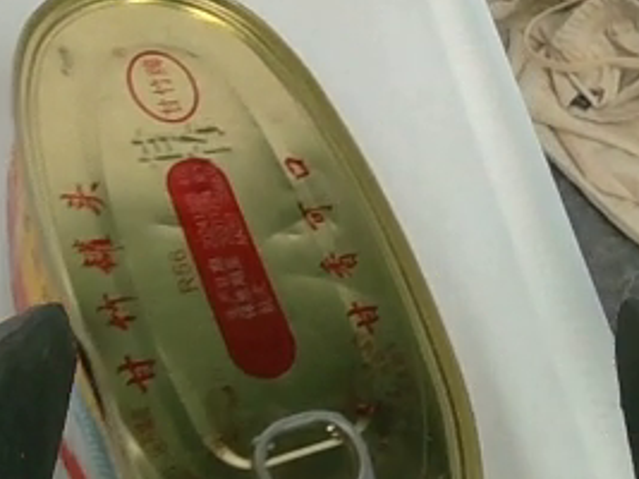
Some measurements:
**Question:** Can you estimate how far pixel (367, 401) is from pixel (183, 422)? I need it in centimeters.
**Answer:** 3.5 cm

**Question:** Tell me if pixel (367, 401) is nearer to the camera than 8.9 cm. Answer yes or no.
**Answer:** no

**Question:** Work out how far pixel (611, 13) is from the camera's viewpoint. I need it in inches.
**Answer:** 28.4 in

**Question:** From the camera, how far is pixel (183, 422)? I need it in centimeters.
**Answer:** 16.6 cm

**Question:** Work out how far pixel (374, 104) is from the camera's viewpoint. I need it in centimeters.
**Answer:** 27.2 cm

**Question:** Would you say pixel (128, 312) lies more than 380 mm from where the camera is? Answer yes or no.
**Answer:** no

